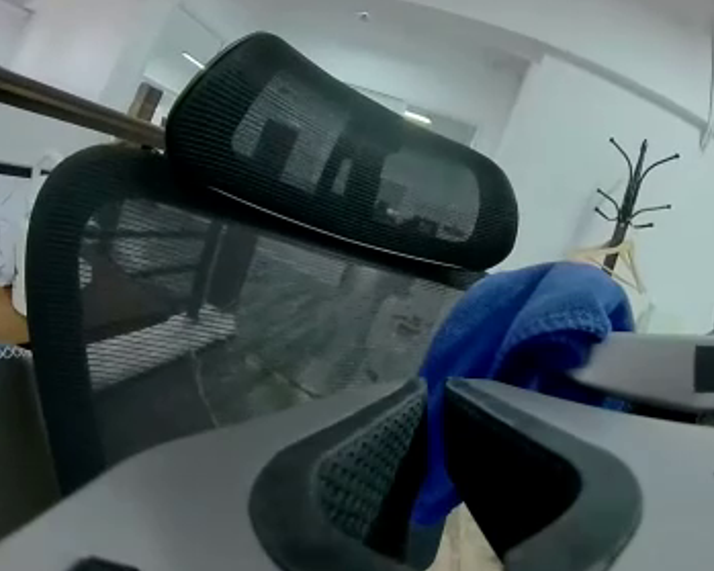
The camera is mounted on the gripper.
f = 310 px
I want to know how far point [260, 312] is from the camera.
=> The distance between the camera and point [260, 312] comes out to 28.7 centimetres.
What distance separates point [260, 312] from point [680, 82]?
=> Measured in 3D, the distance from point [260, 312] to point [680, 82] is 213.5 centimetres.
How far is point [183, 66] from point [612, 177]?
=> The distance from point [183, 66] to point [612, 177] is 435.0 centimetres.
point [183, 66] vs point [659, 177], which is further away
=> Comparing point [183, 66] with point [659, 177], the object at greater depth is point [183, 66].
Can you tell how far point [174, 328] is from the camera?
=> From the lens, point [174, 328] is about 25.1 centimetres away.
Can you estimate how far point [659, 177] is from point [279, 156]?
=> As the crow flies, point [279, 156] to point [659, 177] is 178.7 centimetres.
